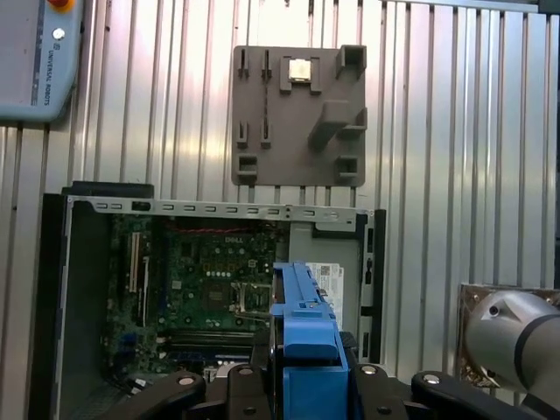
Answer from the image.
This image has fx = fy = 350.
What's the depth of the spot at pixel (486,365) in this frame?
51.0 centimeters

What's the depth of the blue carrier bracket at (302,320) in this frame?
13.6 centimeters

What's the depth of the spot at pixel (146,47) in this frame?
54.2 centimeters

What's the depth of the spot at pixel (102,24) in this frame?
54.0 centimeters

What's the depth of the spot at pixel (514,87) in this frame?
56.6 centimeters

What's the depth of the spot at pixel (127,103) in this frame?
53.9 centimeters

